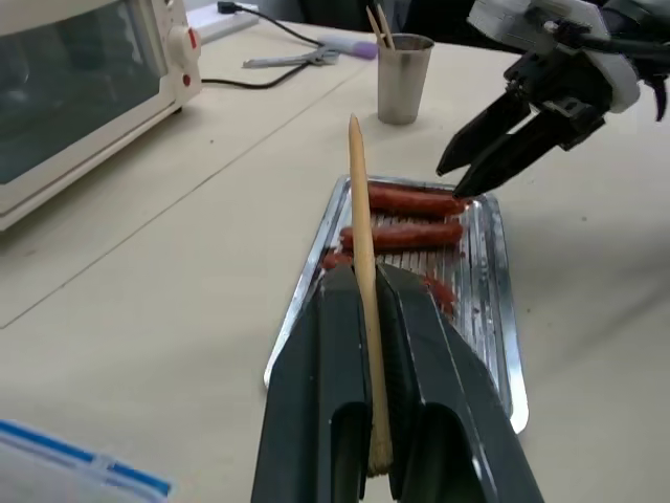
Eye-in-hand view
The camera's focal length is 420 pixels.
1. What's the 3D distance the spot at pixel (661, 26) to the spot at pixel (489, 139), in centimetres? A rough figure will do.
Looks like 11 centimetres.
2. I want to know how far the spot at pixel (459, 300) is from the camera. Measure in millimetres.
Approximately 268 millimetres.
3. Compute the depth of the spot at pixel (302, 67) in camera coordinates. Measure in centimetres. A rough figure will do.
Looks like 61 centimetres.
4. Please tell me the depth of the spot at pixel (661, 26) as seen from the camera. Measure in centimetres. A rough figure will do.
I'd estimate 23 centimetres.
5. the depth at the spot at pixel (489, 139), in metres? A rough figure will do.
It's roughly 0.30 metres from the lens.
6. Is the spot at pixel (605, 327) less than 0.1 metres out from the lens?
Nope
